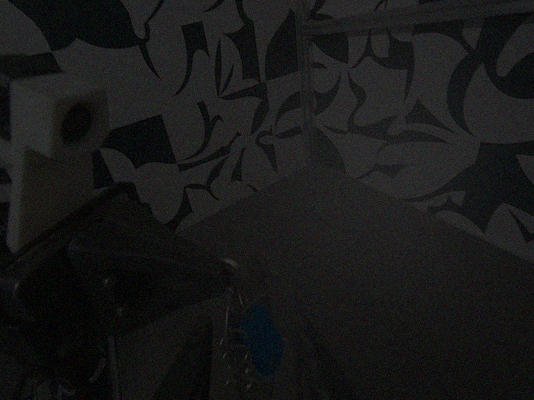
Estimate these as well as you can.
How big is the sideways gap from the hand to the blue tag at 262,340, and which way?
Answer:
The left/right displacement of the blue tag at 262,340 relative to the tool tip is 0.6 centimetres to the right.
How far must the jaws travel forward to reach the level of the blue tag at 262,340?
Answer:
The remaining forward travel before the fingers are even with the blue tag at 262,340 is 2.5 centimetres.
